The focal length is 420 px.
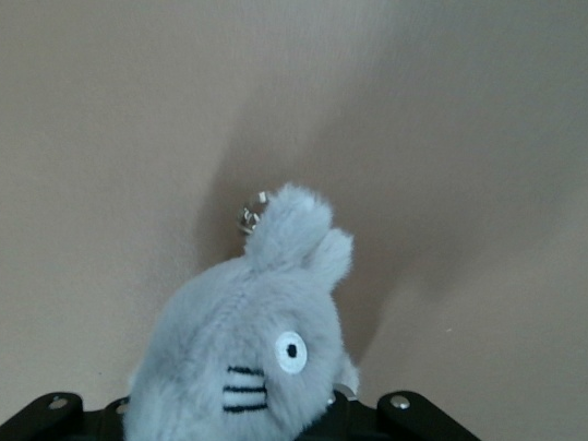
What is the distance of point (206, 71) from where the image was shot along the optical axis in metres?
0.16

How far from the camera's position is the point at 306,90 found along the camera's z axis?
16.1cm

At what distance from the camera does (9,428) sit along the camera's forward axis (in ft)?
0.31

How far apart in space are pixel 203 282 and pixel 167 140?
0.08 m

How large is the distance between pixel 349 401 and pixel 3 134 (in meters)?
0.17

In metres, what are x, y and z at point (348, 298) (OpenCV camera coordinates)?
(0.022, 0.032, 0.176)

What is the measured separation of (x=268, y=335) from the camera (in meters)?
0.10

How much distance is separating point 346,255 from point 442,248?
54mm

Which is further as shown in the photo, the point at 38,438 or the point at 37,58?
the point at 37,58

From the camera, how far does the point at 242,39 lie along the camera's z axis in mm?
158

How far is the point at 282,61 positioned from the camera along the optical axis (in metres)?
0.16

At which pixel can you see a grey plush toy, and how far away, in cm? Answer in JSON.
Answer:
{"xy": [249, 362], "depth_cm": 9.8}

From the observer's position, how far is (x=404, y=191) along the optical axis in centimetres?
16.5

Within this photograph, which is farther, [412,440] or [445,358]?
[445,358]

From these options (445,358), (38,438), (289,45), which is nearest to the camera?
(38,438)

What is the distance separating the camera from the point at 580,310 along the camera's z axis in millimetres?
168

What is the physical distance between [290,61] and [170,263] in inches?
3.79

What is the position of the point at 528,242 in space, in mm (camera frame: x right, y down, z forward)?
(91, 9, 165)
